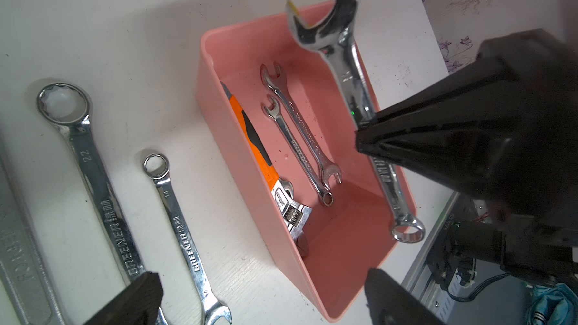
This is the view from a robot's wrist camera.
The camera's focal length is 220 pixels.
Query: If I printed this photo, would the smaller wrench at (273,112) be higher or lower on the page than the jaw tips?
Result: higher
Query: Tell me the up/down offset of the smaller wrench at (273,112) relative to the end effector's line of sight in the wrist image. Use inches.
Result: up by 0.6 inches
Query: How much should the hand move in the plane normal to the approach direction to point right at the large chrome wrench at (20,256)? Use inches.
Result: left by 6.8 inches; down by 1.5 inches
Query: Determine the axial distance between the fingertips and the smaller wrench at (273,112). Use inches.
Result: about 7.6 inches
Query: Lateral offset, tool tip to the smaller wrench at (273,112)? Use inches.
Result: right by 0.4 inches
